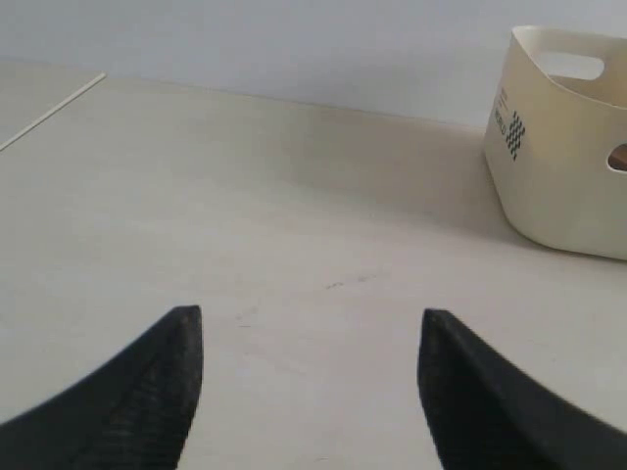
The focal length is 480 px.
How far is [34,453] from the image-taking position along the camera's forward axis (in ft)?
0.196

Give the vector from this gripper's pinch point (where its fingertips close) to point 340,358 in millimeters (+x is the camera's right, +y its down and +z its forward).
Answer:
(18, 66, 206)

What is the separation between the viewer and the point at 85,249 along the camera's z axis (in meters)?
0.393

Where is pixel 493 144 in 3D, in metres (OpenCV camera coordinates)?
(0.201, -0.076, 0.535)

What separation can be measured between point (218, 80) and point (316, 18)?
165 millimetres

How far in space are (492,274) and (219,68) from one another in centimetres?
45.9

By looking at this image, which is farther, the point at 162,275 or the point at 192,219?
the point at 192,219

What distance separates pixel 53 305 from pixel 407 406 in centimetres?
25.1

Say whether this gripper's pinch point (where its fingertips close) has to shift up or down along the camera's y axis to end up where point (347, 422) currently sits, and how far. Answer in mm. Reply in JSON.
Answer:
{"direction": "down", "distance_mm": 93}

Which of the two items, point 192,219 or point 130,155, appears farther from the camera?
point 130,155

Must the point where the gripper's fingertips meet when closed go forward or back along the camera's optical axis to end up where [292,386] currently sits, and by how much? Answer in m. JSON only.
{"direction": "forward", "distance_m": 0.186}

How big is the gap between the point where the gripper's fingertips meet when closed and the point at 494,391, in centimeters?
4.8

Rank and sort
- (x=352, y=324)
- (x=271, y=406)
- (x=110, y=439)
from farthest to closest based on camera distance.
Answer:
(x=352, y=324), (x=271, y=406), (x=110, y=439)

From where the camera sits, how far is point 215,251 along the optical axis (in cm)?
40.4

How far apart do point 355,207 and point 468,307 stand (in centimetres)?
15.0

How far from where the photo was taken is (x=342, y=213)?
0.463 meters

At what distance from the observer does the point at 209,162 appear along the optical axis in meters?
0.523

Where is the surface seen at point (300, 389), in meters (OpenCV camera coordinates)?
(-0.007, 0.111, 0.305)

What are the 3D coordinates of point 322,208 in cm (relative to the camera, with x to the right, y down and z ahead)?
(1.1, -0.5, 46.8)

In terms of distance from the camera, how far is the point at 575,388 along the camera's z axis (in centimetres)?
32.2

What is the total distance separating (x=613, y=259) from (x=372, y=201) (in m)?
0.222

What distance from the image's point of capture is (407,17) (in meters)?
0.598

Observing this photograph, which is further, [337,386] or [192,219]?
[192,219]

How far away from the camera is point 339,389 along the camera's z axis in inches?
12.08

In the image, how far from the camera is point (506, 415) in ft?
0.247

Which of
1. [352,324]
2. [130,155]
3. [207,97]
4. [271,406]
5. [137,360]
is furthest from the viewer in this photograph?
[207,97]

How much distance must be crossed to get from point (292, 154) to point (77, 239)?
0.245 m
